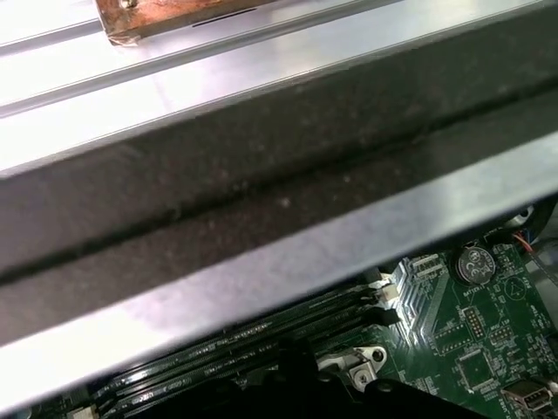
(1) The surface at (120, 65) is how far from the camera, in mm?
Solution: Close to 216 millimeters.
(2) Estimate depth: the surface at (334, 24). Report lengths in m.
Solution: 0.234 meters from the camera.
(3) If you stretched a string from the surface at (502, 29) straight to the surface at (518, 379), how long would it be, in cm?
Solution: Close to 20.1 centimeters.
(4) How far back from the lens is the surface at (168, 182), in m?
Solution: Depth: 0.030 meters.
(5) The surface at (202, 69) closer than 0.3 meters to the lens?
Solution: Yes
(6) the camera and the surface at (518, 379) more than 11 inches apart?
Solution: No
